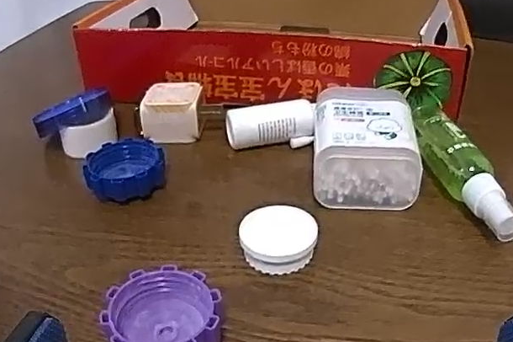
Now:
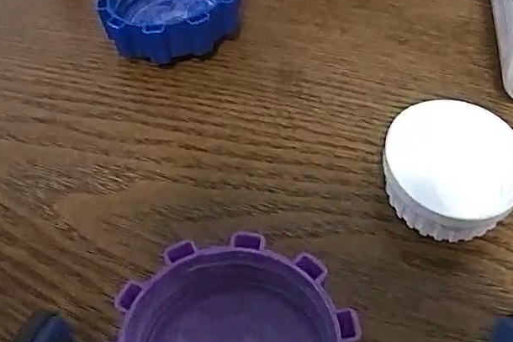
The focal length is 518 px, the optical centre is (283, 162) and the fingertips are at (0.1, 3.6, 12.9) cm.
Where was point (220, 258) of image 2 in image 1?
[156, 276]
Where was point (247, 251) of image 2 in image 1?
[168, 272]
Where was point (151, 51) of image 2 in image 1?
[115, 194]
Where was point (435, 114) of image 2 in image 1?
[265, 213]
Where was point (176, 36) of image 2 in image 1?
[128, 185]
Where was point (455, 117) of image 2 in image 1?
[276, 213]
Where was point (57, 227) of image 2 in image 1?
[67, 283]
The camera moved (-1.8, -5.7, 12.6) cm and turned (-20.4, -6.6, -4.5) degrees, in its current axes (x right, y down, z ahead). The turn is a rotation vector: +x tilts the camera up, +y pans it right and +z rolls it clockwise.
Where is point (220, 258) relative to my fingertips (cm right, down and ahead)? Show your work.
Same point in image 1: (156, 276)
Lens distortion: small
With the camera's turn undone = (156, 276) rotated by (20.4, 6.6, 4.5) degrees = (218, 81)
Parallax in y = 81 - 258 = -177 px
Pixels from centre = 81 - 162 = -81 px
Depth = (focal length × move down - pixels from centre × move ahead) / parallax = (518 × (-5.7) - (-81) × 12.6) / (-177) = (-2952.6 - (-1020.6)) / (-177) = -1932 / (-177) = 10.9 cm
Right of the camera = (x - centre x) × depth / focal length = (220 - 283) × 10.9 / 518 = -1.3 cm
Down from the camera = (y - centre y) × depth / focal length = (258 - 162) × 10.9 / 518 = 2.0 cm
From the fingertips = (right, down, depth) - fingertips = (-1.3, 2.0, 10.9) - (0.1, 3.6, 12.9) = (-1.4, -1.6, -2.0) cm
Between the fingers? no
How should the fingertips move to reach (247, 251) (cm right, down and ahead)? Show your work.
Same point in image 1: (168, 272)
Lens distortion: small
With the camera's turn undone = (168, 272) rotated by (20.4, 6.6, 4.5) degrees = (230, 78)
Parallax in y = 78 - 251 = -173 px
Pixels from centre = 78 - 162 = -84 px
Depth = (focal length × move down - pixels from centre × move ahead) / parallax = (518 × (-5.7) - (-84) × 12.6) / (-173) = (-2952.6 - (-1058.4)) / (-173) = -1894.2 / (-173) = 10.9 cm
Right of the camera = (x - centre x) × depth / focal length = (247 - 283) × 10.9 / 518 = -0.8 cm
Down from the camera = (y - centre y) × depth / focal length = (251 - 162) × 10.9 / 518 = 1.9 cm
From the fingertips = (right, down, depth) - fingertips = (-0.8, 1.9, 10.9) - (0.1, 3.6, 12.9) = (-0.9, -1.7, -2.0) cm
Between the fingers? no
